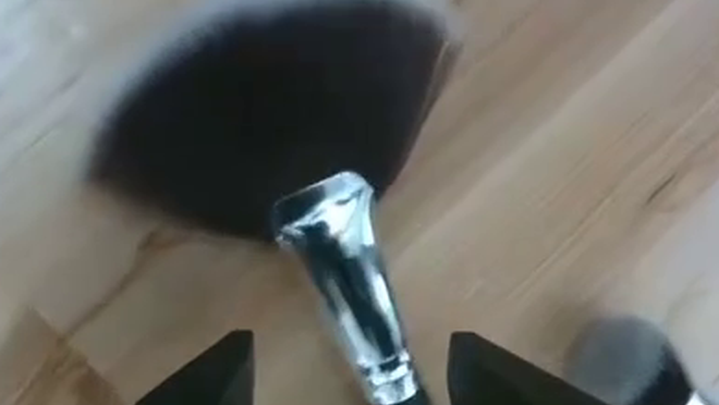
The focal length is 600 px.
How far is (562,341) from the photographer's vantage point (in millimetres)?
143

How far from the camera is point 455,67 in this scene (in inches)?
5.04

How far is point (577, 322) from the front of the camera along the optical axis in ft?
0.47

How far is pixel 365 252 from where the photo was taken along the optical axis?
10.7 centimetres

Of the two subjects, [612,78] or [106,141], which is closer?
[106,141]

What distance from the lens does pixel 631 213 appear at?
14.8 cm

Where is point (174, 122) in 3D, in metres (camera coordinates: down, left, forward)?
(-0.014, 0.032, 0.103)

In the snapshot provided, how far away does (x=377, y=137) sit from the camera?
0.12 meters

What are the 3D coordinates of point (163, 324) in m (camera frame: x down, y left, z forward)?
(0.023, 0.037, 0.108)

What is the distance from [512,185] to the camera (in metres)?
0.14

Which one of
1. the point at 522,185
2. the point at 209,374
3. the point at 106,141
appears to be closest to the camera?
the point at 209,374

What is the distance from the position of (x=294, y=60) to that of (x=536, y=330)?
0.08 metres

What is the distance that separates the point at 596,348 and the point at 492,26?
7.9 centimetres

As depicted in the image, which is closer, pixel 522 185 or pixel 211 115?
pixel 211 115

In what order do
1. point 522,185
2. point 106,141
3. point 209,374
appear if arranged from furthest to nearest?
point 522,185 → point 106,141 → point 209,374

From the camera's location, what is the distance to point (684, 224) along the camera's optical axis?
15.5cm

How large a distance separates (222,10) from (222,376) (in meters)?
0.06

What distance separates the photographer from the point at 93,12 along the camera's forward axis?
0.331 ft

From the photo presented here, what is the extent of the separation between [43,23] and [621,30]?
0.395ft

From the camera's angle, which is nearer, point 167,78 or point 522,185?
point 167,78

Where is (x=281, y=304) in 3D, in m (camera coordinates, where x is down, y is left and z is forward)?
(0.020, 0.015, 0.116)

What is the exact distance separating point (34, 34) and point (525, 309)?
113 millimetres
